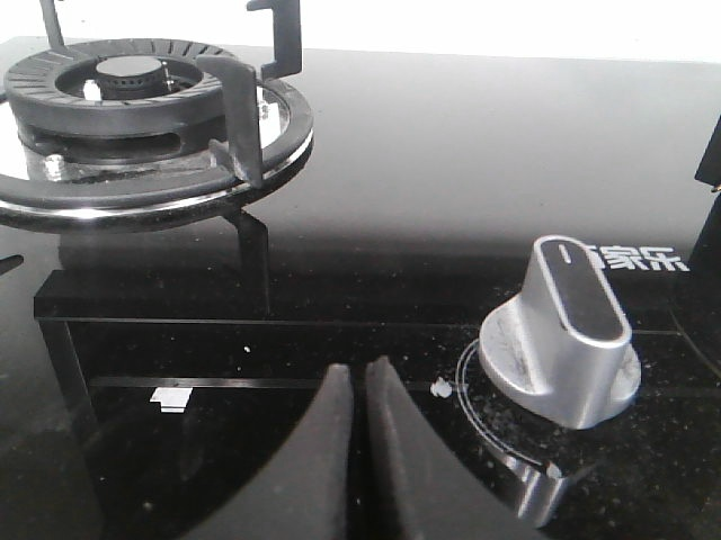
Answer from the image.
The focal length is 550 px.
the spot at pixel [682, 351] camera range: 18.8 cm
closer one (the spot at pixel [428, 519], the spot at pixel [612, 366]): The spot at pixel [428, 519]
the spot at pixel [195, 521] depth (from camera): 13.4 cm
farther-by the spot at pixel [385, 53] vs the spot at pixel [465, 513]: 42.6 cm
